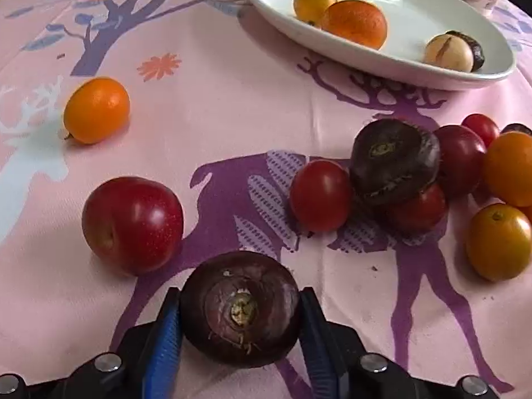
Width-wise, the dark purple fruit @ (239, 300) comes in at 3.8 cm.
Seen from the camera, the small orange @ (96, 112) lies at a depth of 17.2 cm.
